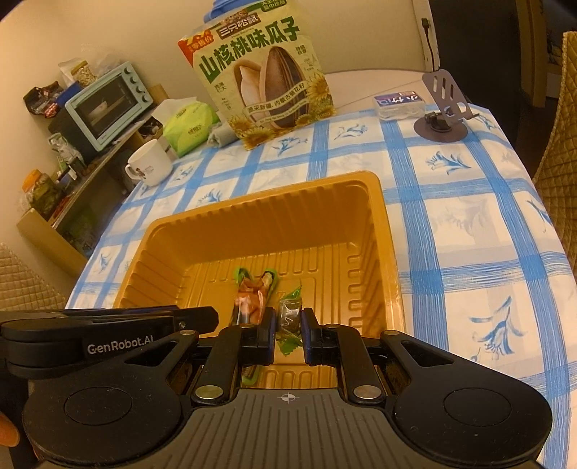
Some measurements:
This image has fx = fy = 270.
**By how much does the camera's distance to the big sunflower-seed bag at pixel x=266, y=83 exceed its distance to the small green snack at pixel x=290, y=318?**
about 258 millimeters

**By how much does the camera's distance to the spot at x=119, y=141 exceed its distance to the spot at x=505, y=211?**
about 726 millimeters

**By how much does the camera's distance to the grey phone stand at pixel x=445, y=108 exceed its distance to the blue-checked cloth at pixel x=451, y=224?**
about 49 millimeters

